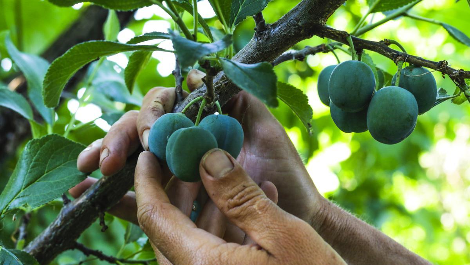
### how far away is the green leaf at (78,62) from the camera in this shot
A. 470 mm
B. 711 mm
A

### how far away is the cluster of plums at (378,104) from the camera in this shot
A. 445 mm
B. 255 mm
A

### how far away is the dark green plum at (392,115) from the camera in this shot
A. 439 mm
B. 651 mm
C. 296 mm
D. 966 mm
A

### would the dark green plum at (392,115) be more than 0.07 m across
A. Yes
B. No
B

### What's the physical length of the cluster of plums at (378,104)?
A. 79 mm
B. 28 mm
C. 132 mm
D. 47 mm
A

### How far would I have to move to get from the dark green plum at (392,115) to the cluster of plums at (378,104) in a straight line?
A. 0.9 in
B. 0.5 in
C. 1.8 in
B

